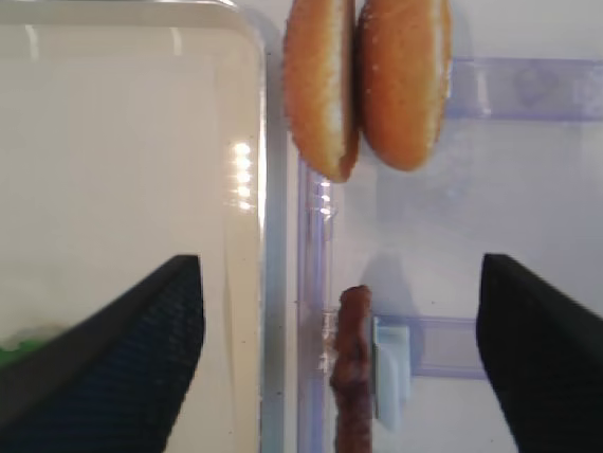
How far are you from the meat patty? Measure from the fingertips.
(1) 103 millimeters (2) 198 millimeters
(1)
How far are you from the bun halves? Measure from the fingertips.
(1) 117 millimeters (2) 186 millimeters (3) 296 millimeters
(1)
